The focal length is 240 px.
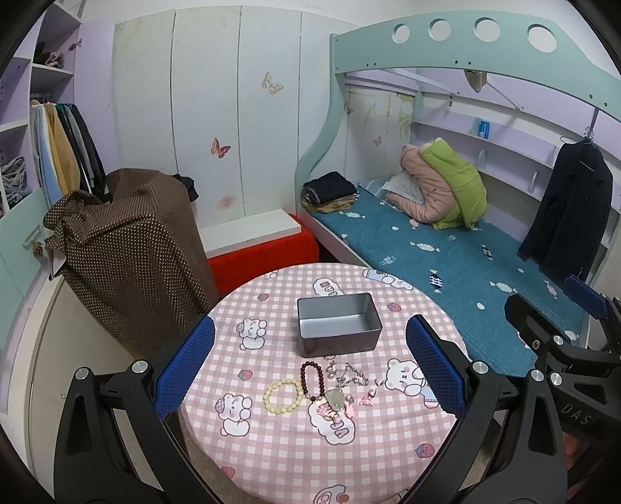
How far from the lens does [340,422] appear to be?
11.88 inches

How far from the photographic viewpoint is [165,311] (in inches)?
29.32

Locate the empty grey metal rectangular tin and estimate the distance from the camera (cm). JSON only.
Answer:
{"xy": [338, 325], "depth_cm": 47.2}

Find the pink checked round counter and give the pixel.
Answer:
[272, 458]

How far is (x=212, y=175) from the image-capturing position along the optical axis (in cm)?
133.3

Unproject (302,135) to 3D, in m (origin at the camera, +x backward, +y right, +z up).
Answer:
(-1.468, -0.059, 0.763)

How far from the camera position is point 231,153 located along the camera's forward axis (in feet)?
4.349

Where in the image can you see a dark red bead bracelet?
[313,380]

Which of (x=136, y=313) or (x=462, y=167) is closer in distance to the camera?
(x=136, y=313)

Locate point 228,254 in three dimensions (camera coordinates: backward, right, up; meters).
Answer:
(-1.289, -0.464, -0.032)

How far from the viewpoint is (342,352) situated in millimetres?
409

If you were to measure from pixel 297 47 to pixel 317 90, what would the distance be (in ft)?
1.134

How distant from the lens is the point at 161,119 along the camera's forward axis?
1002 millimetres

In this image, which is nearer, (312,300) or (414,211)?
(312,300)

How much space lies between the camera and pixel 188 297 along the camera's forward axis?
77.3 centimetres

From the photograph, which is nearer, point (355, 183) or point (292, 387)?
point (292, 387)

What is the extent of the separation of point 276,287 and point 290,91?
1.295 metres

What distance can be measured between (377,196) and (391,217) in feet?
1.099

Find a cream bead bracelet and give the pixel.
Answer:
(281,396)

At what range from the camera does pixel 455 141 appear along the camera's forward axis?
5.016 ft

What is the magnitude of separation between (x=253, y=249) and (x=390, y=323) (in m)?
1.002
